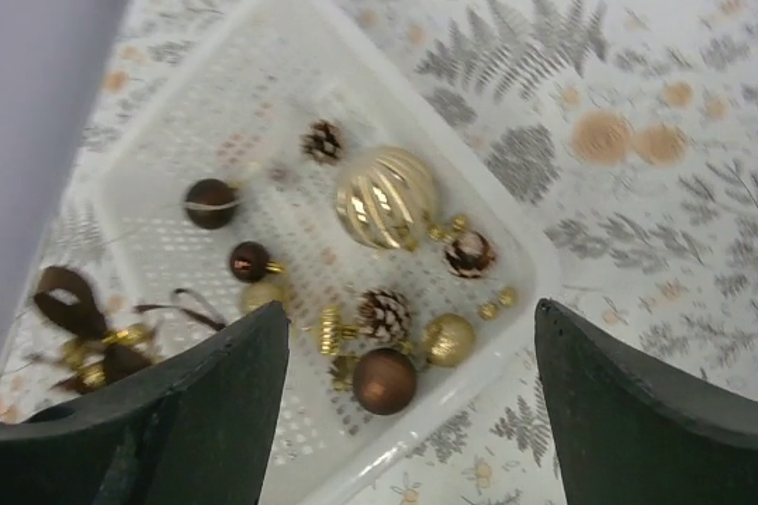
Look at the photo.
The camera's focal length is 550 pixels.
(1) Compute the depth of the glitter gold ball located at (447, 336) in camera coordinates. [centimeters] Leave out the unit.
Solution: 37.7
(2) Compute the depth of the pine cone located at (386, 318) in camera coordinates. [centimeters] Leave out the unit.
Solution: 39.5
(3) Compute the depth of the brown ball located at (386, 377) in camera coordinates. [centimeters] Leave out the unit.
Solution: 38.3
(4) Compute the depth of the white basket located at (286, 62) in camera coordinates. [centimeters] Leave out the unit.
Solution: 48.0
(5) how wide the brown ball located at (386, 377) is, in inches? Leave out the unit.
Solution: 1.8
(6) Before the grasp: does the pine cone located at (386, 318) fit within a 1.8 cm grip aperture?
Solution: no
